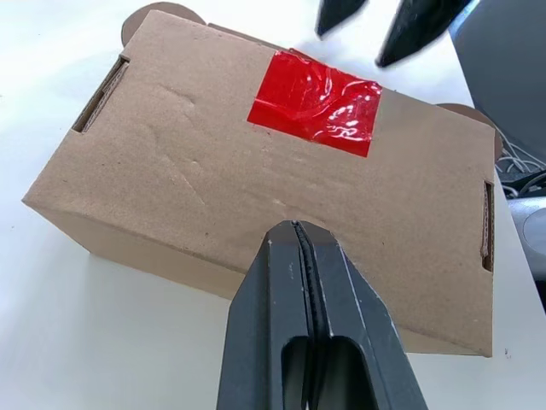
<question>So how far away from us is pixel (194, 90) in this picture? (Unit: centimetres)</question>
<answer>11.8 cm</answer>
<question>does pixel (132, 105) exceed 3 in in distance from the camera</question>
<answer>yes</answer>
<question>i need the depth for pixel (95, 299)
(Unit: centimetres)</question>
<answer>12.7 cm</answer>
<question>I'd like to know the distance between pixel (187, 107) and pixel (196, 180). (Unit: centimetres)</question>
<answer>2.9 cm</answer>
